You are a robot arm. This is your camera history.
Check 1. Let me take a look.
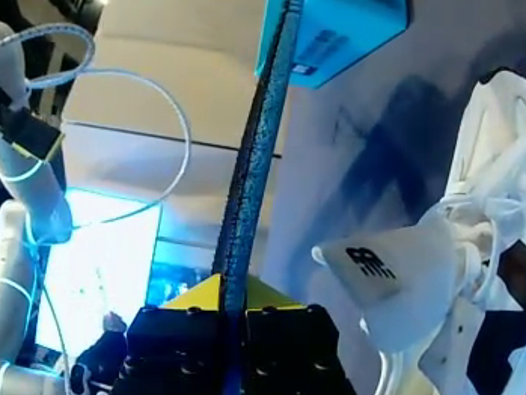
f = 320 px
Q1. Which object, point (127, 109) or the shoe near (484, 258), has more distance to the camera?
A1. Point (127, 109)

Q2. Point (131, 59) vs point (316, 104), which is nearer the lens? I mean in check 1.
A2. Point (316, 104)

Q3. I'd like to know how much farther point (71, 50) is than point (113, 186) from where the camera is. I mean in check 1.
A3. 2.43 meters

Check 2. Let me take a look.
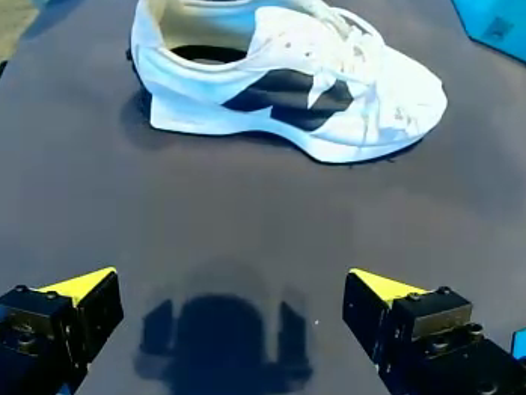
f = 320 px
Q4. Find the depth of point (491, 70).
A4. 0.35 meters

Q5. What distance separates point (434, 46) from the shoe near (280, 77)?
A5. 0.29 meters

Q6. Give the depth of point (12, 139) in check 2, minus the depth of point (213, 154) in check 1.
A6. -1.55 meters

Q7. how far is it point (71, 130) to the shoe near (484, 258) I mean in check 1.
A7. 1.98 meters

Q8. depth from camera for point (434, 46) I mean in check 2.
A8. 0.35 meters

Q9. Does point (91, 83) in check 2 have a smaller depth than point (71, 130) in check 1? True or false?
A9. True

